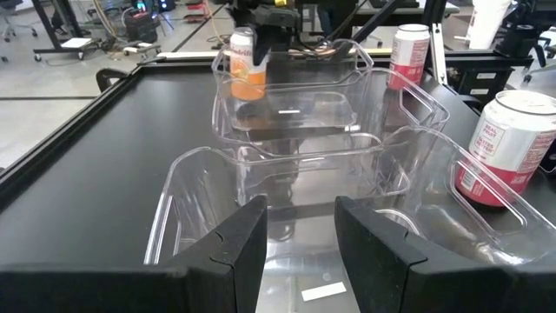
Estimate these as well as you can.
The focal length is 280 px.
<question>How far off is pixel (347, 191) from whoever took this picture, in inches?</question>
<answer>Depth: 14.5 inches.</answer>
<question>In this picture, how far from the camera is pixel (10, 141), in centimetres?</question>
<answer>I'd estimate 235.6 centimetres.</answer>
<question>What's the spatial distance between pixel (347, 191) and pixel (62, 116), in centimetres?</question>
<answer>Estimated: 322.8 centimetres.</answer>
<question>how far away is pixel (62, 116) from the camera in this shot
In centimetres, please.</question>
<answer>The depth is 269.5 centimetres.</answer>
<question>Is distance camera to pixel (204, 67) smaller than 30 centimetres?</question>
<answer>No</answer>
